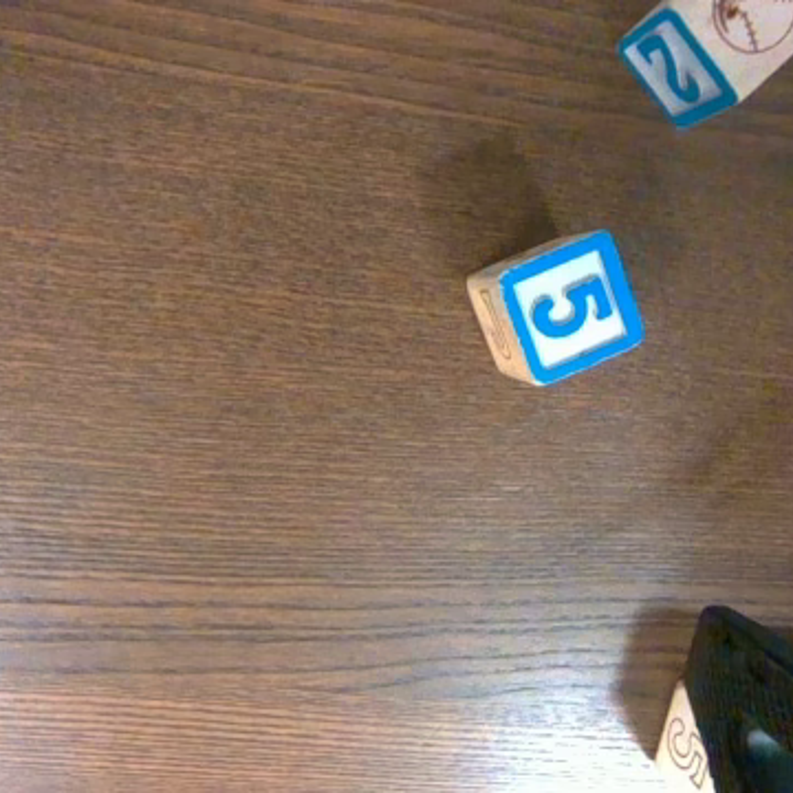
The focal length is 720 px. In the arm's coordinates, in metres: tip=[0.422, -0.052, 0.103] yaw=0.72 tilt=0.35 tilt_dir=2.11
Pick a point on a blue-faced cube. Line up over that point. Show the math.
Blue-faced cube: at (553, 298)
Spot straight below the gripper: (313, 472)
Error right in the image: about 0.057 m
Error up in the image: about 0.050 m
Image right, in the arm's axes = (cos(yaw), sin(yaw)) = (cos(0.72), sin(0.72)) = (0.752, 0.659)
Image up, in the arm's axes = (-sin(yaw), cos(yaw)) = (-0.659, 0.752)
Move = error right * image right + error up * image up = 0.057 * (0.752, 0.659) + 0.050 * (-0.659, 0.752) = (0.010, 0.075) m
Goal = tip + move = (0.422, -0.052) + (0.010, 0.075) = (0.432, 0.023) m
Length of the move = sqrt(0.010^2 + 0.075^2) = 0.076 m
Lined up before moving (within 0.02 m)? 0.076 >= 0.02, so no
